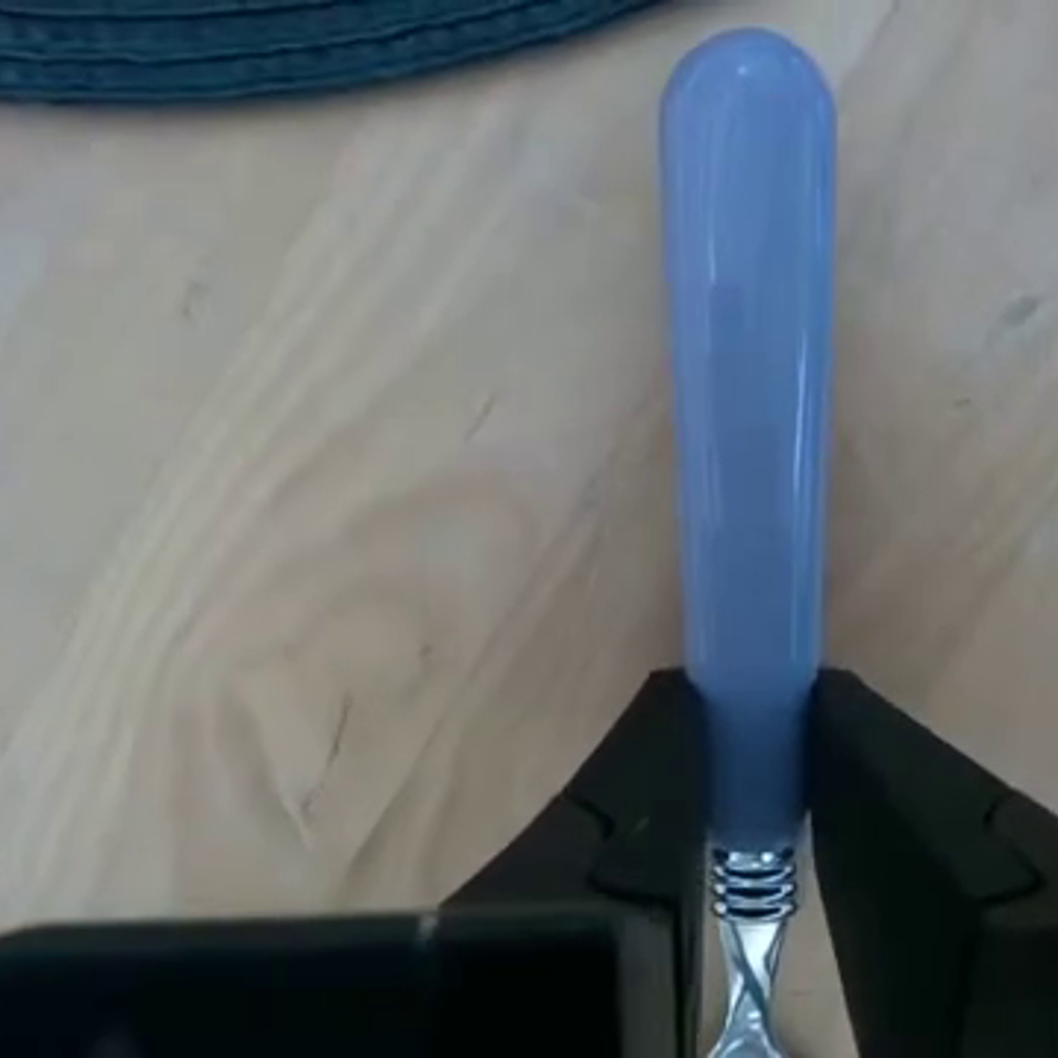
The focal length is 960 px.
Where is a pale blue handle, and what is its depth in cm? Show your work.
Location: (736, 412)
Edges: (680, 439), (824, 439)
Apparent size = 824 - 680 = 144 px
Real size ≈ 1.4 cm
Depth = focal length × real size / apparent size = 960 × 1.4 / 144 = 9.3 cm
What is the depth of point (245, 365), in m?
0.118
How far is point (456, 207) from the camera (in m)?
0.114
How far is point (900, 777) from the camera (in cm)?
7.7
